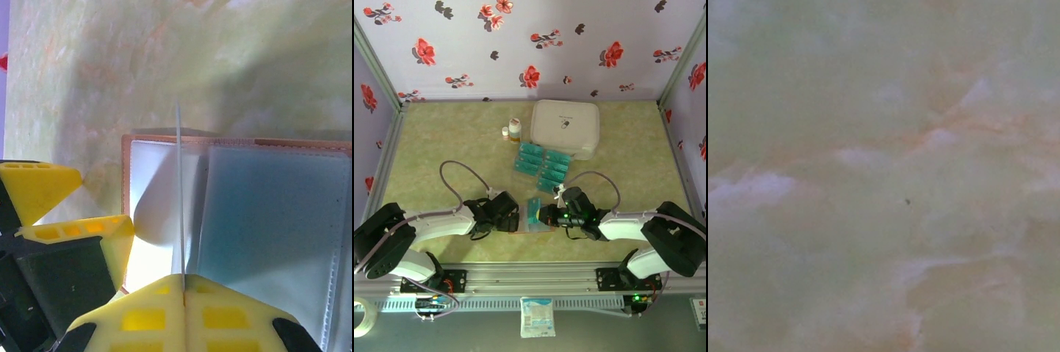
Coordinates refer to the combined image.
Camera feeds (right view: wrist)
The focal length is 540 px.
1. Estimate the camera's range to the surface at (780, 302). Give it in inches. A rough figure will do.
4 in.
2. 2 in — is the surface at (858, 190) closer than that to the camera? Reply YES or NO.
NO.
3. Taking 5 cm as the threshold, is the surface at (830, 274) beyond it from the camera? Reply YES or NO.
YES.
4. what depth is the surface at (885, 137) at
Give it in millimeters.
97 mm.
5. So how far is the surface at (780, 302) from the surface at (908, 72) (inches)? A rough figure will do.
2 in.
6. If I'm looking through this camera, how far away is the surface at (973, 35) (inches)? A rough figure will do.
4 in.
